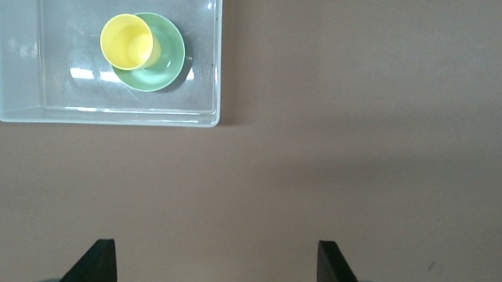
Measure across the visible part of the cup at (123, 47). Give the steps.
Real size: about 7.7 cm
Opposite edges: (106, 59), (150, 29)
Size in pixels = sqrt((150 - 106)^2 + (59 - 29)^2) = 53 px
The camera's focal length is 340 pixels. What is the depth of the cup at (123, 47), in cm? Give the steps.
Depth = focal length * real size / size in pixels = 340 * 7.7 / 53 = 49.4 cm
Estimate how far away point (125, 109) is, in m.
0.582
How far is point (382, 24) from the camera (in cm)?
56.4
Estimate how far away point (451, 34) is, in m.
0.566
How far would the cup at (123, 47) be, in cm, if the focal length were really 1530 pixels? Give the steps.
Depth = focal length * real size / size in pixels = 1530 * 7.7 / 53 = 222.3 cm
